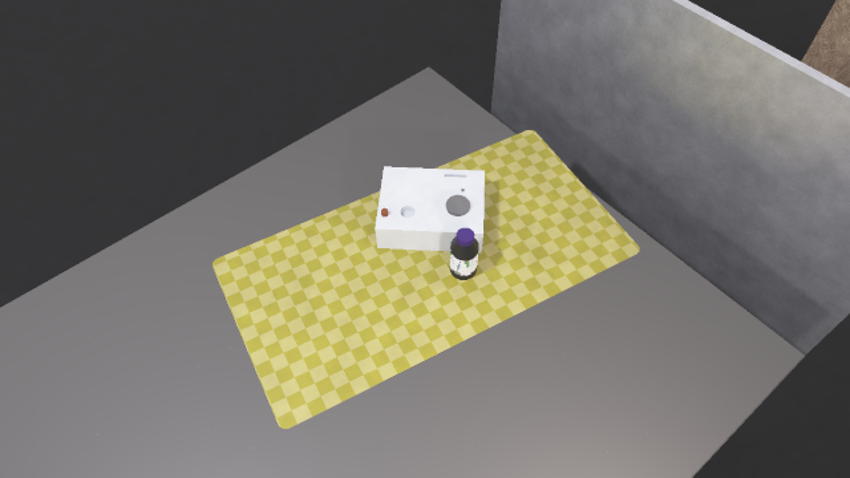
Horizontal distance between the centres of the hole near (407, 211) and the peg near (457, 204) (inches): 4 in
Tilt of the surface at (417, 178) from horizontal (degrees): 0 deg
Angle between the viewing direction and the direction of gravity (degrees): 36 deg
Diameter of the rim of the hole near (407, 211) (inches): 1 in
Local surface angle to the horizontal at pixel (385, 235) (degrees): 89 deg
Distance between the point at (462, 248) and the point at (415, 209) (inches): 5 in
